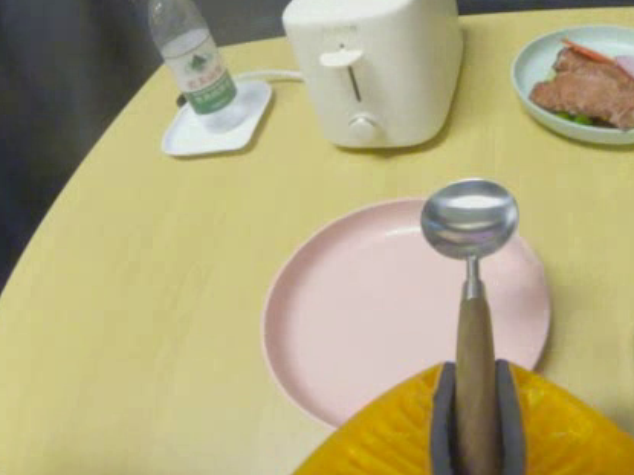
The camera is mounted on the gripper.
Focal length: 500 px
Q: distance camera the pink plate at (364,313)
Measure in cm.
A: 37.1 cm
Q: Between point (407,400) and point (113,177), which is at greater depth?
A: point (113,177)
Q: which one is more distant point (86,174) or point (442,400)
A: point (86,174)
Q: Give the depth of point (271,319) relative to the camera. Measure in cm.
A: 37.2 cm
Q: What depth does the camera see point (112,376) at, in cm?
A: 41.7 cm
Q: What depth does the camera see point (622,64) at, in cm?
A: 41.3 cm
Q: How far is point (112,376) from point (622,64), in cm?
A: 61.1 cm
